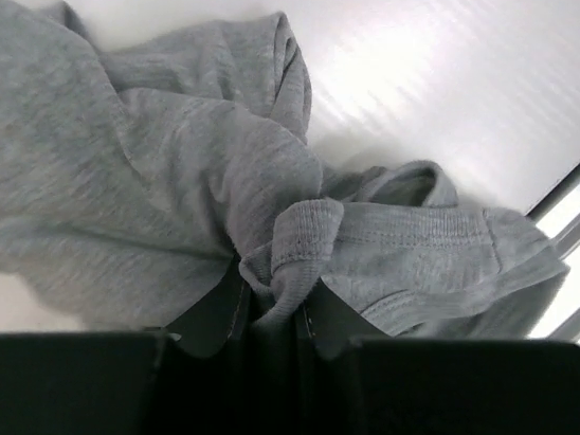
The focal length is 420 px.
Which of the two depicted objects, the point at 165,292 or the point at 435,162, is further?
the point at 435,162

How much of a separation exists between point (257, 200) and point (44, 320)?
14.1cm

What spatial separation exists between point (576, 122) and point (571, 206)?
0.112 ft

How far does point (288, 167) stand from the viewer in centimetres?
11.6

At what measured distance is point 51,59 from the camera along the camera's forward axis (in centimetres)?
14.1

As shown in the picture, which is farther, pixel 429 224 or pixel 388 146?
pixel 388 146

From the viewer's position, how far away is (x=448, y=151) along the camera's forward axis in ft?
0.56

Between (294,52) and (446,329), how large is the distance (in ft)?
0.40

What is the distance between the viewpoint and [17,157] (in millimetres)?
143

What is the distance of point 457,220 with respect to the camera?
151mm

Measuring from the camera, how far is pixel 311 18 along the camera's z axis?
0.17 metres

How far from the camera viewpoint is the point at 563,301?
176mm

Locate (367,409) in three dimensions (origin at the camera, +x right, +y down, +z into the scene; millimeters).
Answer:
(6, 14, 31)

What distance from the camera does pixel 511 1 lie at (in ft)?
0.53

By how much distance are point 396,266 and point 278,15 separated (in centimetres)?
10.1

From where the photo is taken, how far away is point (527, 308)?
6.60 inches

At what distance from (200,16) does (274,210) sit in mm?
101

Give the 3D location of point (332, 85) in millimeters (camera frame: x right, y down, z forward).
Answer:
(18, -54, 170)

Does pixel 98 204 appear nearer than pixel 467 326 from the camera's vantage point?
Yes

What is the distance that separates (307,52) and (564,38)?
10.1 cm

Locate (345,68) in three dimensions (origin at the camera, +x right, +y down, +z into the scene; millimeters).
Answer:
(23, -61, 168)
